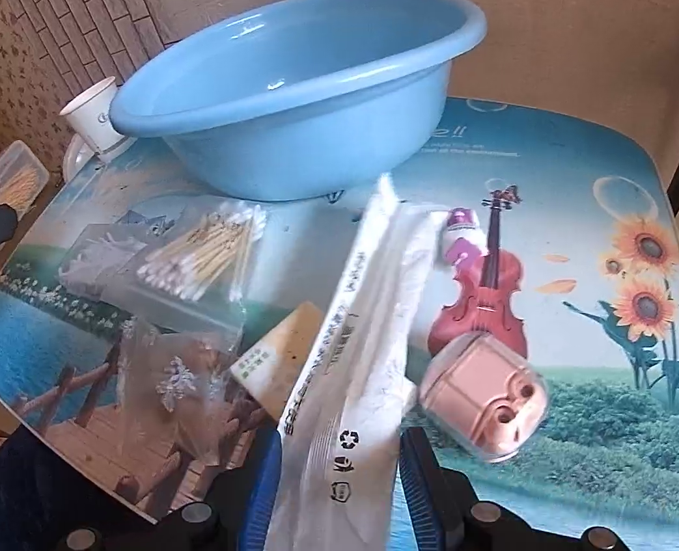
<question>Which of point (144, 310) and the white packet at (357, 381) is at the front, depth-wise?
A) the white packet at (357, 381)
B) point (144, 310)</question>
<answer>A)</answer>
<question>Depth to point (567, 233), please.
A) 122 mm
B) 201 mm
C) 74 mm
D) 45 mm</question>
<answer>B)</answer>
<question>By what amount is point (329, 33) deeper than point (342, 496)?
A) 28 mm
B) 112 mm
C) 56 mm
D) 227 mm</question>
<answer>D)</answer>
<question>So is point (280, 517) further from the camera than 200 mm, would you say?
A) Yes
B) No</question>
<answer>B)</answer>
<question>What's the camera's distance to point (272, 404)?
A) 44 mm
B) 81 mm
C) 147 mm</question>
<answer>C)</answer>
